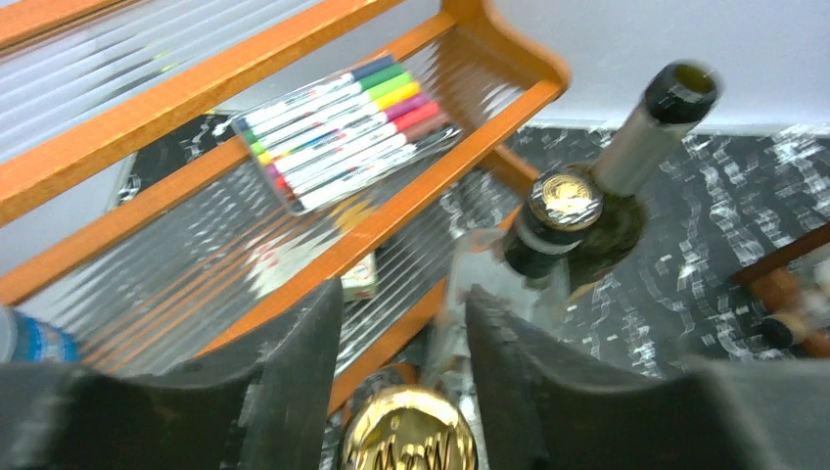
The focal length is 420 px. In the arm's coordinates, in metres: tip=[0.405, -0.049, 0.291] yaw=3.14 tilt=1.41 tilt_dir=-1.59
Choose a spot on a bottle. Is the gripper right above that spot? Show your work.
Bottle: pixel (508, 259)
Going straight down, the gripper lands at: (384, 410)
Gap right in the image ~ 0.055 m
Gap up in the image ~ 0.035 m
Image right, in the arm's axes = (cos(yaw), sin(yaw)) = (cos(3.14), sin(3.14)) = (-1.000, 0.002)
Image up, in the arm's axes = (-sin(yaw), cos(yaw)) = (-0.002, -1.000)
Move = gap right * image right + gap up * image up = 0.055 * (-1.000, 0.002) + 0.035 * (-0.002, -1.000) = (-0.055, -0.035) m
Target = tip + move = (0.405, -0.049) + (-0.055, -0.035) = (0.350, -0.084) m
Length of the move = sqrt((-0.055)**2 + (-0.035)**2) = 0.065 m
Lined up (within 0.02 m)? 0.065 >= 0.02, so no
